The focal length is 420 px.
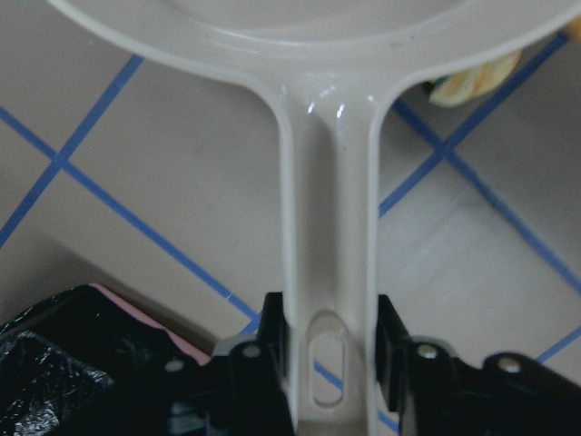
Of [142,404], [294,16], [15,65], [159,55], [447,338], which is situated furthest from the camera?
[447,338]

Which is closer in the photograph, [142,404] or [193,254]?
[142,404]

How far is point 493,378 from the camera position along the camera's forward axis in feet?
0.328

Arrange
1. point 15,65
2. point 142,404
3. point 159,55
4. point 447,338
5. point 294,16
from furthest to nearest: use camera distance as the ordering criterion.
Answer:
point 447,338
point 15,65
point 294,16
point 159,55
point 142,404

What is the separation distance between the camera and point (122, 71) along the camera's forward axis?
342 millimetres

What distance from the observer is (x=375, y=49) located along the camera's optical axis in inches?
6.04

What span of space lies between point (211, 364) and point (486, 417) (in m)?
0.066

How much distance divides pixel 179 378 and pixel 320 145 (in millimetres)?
83

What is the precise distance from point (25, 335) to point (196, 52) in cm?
31.3

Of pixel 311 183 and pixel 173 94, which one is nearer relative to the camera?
pixel 311 183

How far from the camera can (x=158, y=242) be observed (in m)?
0.381

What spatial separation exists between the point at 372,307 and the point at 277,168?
24.1 cm

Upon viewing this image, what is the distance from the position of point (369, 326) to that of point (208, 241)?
26.6 centimetres

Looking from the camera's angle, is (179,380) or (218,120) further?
(218,120)

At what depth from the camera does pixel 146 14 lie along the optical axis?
15.1cm

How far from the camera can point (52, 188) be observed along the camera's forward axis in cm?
37.1

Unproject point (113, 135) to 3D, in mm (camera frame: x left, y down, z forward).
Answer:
(154, -69, 356)

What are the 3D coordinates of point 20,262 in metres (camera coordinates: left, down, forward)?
(0.255, 0.042, 0.390)

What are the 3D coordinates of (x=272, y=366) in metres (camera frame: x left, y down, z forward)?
(0.005, 0.036, 0.101)

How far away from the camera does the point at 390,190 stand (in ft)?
1.203

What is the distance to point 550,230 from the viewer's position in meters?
0.374

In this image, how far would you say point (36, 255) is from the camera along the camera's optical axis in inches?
15.27

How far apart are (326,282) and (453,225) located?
0.263 metres
